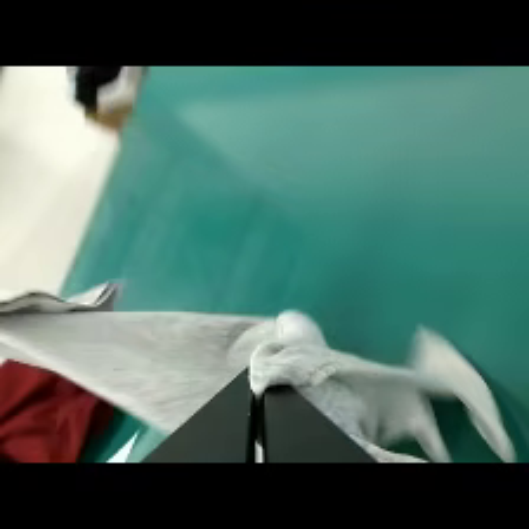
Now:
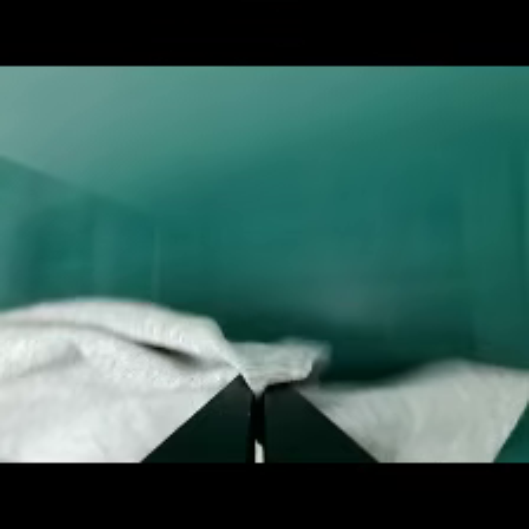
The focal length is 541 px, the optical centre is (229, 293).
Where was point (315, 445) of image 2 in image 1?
on the gripper
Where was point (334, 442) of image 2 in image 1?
on the gripper
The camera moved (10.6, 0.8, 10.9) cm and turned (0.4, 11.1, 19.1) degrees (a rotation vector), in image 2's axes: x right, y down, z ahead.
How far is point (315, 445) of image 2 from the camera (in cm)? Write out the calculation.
In image 1: it moves with the camera, so can't triangulate
Depth ≈ 13.3 cm
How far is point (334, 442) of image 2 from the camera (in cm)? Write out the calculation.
In image 1: it moves with the camera, so can't triangulate
Depth ≈ 13.4 cm
